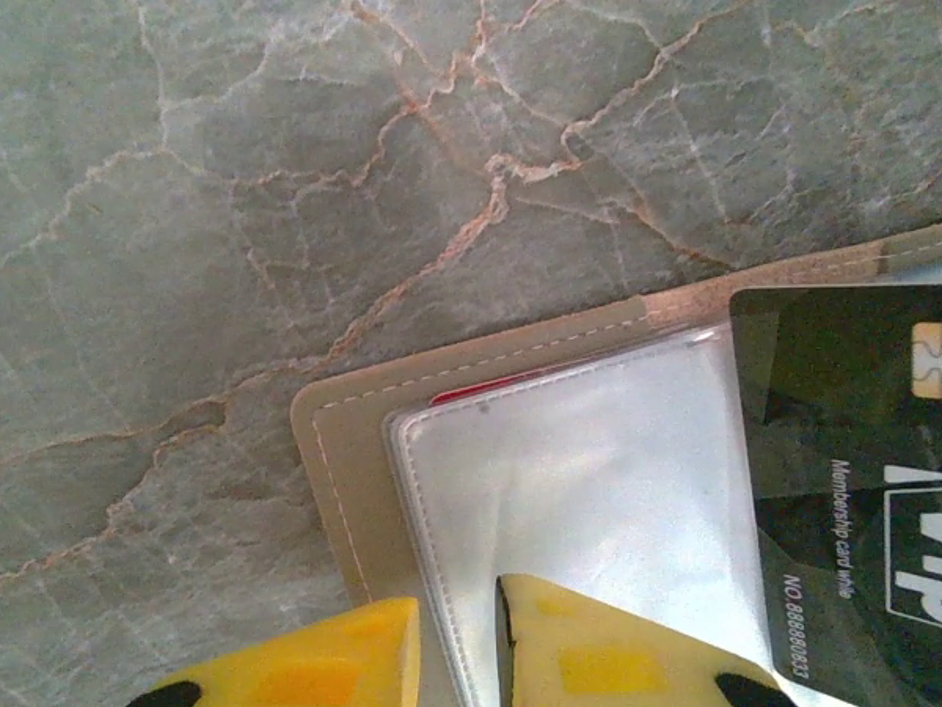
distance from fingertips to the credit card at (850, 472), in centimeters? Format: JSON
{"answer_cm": 6.3}
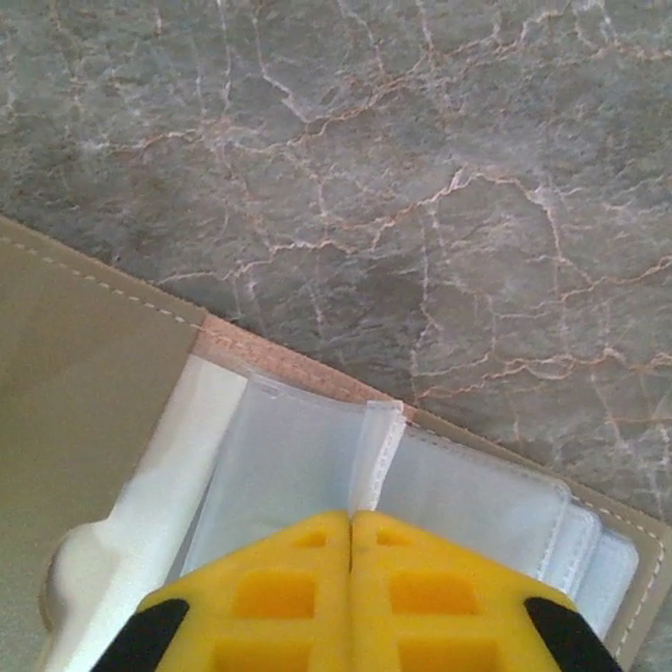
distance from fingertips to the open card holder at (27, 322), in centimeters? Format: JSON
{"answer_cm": 7.3}
